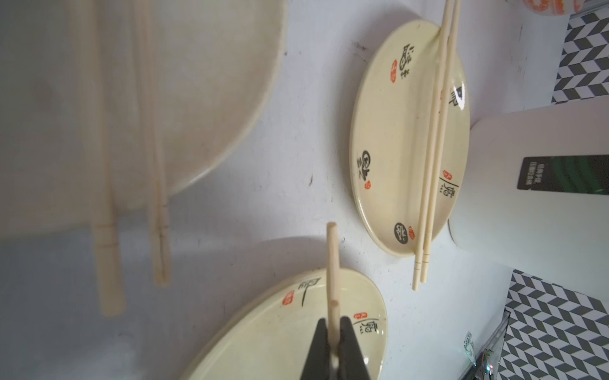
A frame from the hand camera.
Seen from the camera, the spot at pixel column 153, row 236 lies at a depth of 7.6 centimetres.
Relative to the spot at pixel column 205, row 33, the spot at pixel column 367, row 24 is further back by 5.2 centimetres.
The depth of the spot at pixel column 365, row 206 exceeds that of the spot at pixel column 91, row 44 by 7.5 centimetres.
The front-to-back separation from the spot at pixel column 314, row 71 back to the spot at pixel column 548, row 67 is 31.6 centimetres.
The spot at pixel column 367, row 24 and the spot at pixel column 365, row 206 are 10.5 centimetres apart.
